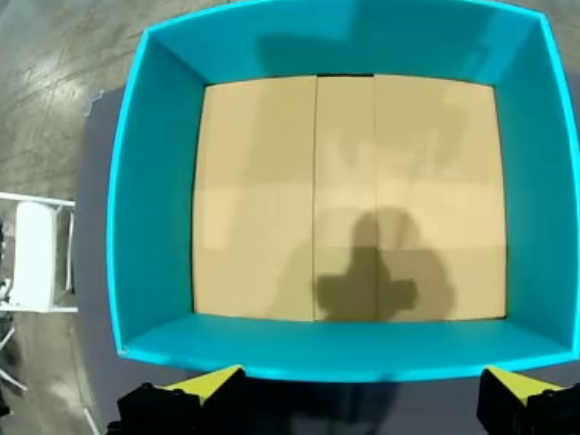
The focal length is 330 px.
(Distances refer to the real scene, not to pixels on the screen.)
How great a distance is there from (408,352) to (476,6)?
0.949 feet

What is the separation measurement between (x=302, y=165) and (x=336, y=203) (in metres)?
0.06

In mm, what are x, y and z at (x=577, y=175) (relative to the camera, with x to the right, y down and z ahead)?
(204, -37, 167)

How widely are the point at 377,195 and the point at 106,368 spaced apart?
45.3 cm

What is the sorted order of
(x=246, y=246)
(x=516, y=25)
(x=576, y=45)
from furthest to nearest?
1. (x=576, y=45)
2. (x=246, y=246)
3. (x=516, y=25)

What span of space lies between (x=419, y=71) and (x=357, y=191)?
157 mm

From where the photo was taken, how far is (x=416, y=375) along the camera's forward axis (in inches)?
7.15

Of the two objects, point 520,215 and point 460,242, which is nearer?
point 520,215

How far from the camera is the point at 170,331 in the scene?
0.931ft

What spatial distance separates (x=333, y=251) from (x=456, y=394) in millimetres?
218

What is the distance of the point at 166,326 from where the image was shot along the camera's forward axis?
295 mm

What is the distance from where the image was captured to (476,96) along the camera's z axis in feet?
1.03

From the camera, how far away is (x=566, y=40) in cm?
94.5

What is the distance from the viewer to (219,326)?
30.9 cm

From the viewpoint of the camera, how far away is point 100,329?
1.326 feet

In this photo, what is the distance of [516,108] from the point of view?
25.9cm

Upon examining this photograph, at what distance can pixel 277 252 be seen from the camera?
1.143ft

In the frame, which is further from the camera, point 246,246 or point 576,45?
point 576,45

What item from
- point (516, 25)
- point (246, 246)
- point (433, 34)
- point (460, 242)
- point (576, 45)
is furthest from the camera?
point (576, 45)

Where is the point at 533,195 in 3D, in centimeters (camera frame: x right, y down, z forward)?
(21.7, -2.5, 23.6)

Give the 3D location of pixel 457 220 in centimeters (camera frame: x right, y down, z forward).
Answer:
(17.4, 0.1, 30.8)

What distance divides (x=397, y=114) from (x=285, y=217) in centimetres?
16.7

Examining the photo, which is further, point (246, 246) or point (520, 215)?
point (246, 246)
